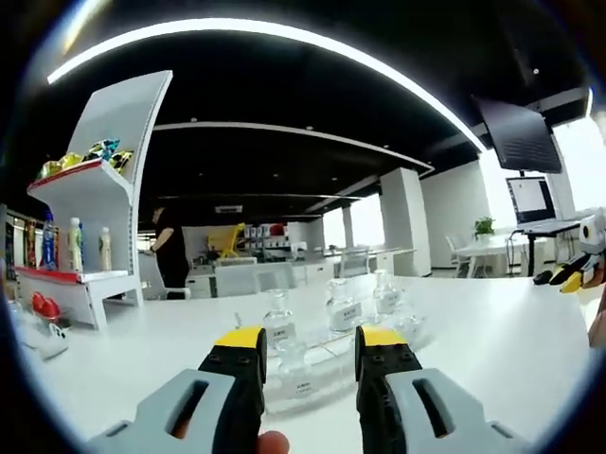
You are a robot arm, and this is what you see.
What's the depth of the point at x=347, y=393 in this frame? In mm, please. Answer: 205
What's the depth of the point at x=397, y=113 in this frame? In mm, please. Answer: 2543
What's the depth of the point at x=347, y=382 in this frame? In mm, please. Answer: 218
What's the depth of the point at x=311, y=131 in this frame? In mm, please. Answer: 2788
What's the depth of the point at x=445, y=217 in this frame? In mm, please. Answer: 4310
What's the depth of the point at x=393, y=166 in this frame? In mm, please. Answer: 4295
